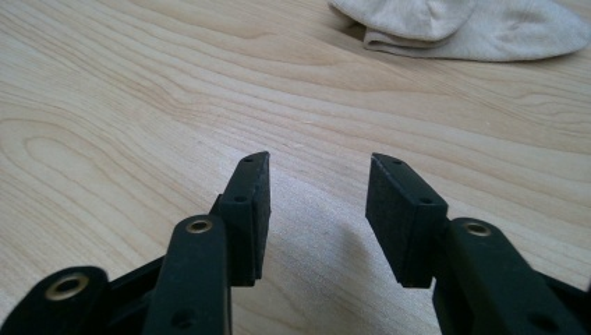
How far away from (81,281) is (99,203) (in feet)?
0.261

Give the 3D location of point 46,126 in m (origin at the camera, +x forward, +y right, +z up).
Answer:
(0.145, -0.120, 0.020)

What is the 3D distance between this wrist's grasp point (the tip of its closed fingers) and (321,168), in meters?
0.022

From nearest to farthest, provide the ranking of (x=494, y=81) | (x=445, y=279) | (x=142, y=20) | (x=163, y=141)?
(x=445, y=279), (x=163, y=141), (x=494, y=81), (x=142, y=20)

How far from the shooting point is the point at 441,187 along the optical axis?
0.129 meters

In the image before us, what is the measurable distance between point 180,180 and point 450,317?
4.27 inches

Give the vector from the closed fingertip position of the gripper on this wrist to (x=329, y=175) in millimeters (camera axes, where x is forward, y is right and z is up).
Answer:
(19, 6, 3)

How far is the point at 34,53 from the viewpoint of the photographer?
0.175 meters

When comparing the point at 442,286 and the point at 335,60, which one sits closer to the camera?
the point at 442,286

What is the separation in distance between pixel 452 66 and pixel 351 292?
0.141 meters

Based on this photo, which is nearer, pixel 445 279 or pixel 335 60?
pixel 445 279

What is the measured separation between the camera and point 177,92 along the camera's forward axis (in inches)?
6.24

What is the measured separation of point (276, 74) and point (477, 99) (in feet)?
0.352

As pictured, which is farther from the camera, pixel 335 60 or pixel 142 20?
pixel 142 20

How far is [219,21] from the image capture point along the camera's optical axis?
0.637 feet

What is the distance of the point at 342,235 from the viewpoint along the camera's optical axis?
117 mm

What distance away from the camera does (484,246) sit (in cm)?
6.1

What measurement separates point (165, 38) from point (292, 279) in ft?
0.530

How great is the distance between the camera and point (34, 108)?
5.98 inches

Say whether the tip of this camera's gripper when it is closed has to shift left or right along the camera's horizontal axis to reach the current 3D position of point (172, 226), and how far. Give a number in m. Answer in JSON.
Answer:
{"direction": "left", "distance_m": 0.057}

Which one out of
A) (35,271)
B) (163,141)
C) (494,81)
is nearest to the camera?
(35,271)

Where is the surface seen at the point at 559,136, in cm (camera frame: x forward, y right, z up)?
(14.5, 12.8, 1.5)

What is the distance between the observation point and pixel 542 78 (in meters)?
0.168

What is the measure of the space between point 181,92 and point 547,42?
211 millimetres

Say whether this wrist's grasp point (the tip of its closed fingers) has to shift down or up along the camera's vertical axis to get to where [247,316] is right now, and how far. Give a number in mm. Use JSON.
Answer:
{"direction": "down", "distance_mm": 43}

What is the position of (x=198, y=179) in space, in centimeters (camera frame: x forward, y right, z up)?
(13.0, -4.1, -0.5)

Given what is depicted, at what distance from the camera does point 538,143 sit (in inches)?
5.61
